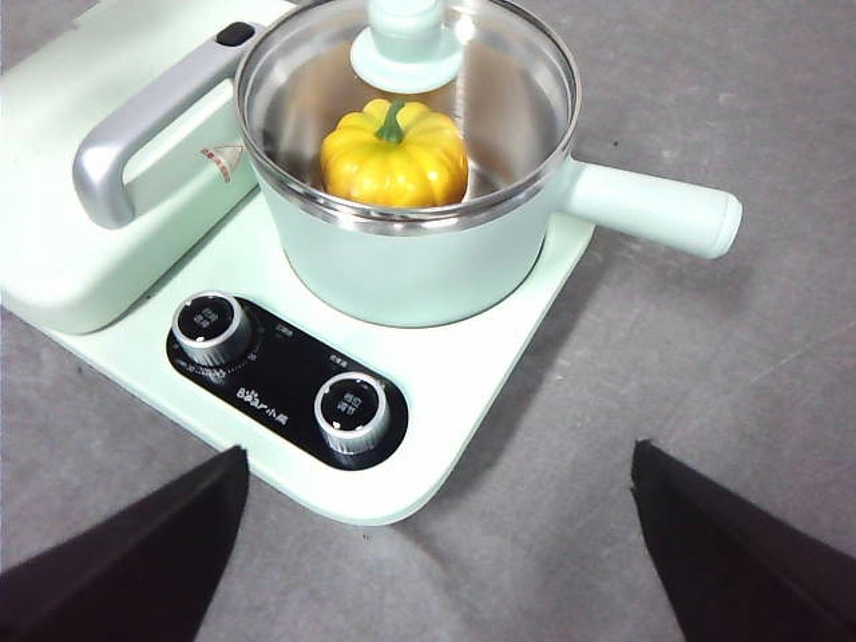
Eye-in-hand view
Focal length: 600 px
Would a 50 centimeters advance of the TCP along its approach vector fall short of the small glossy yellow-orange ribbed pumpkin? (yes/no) no
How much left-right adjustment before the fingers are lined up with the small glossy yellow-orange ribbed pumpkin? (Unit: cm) left 2.3
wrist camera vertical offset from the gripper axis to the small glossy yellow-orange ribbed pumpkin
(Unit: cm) up 3.9
